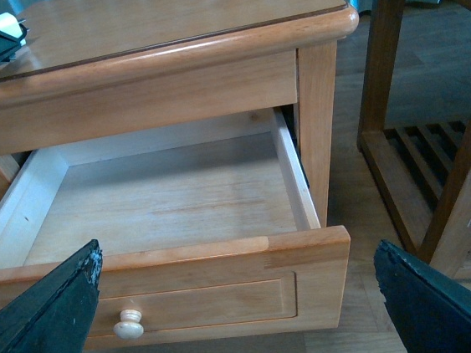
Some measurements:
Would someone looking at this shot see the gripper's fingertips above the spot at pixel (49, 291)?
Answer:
yes
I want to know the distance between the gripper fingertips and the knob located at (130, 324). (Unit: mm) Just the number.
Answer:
212
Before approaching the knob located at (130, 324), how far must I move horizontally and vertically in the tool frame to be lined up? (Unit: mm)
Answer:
69 left, then 175 down
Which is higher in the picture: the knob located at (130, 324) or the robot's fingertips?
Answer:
the robot's fingertips
